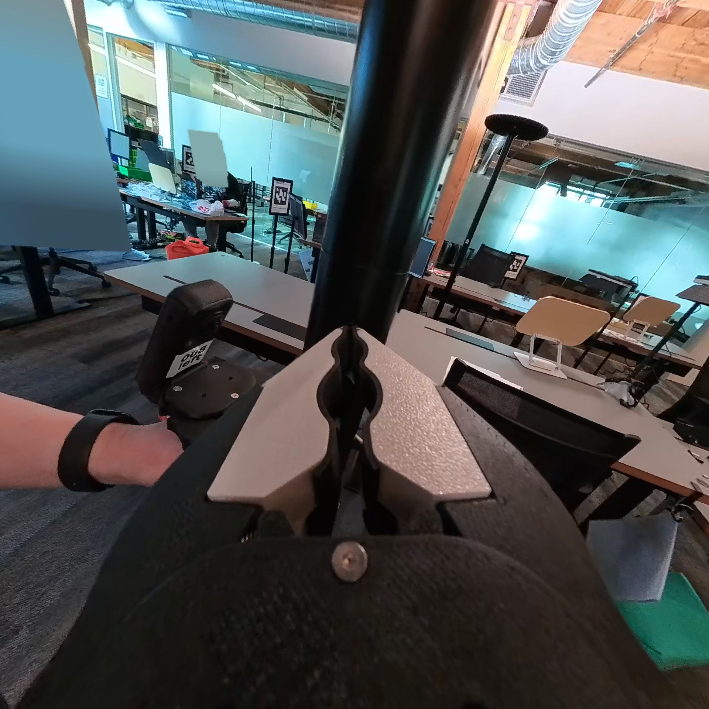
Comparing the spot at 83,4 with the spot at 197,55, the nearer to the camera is the spot at 83,4.
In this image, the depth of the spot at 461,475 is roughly 7 centimeters.
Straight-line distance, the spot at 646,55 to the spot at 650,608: 490 centimeters.
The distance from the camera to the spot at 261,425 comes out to 8 centimeters.
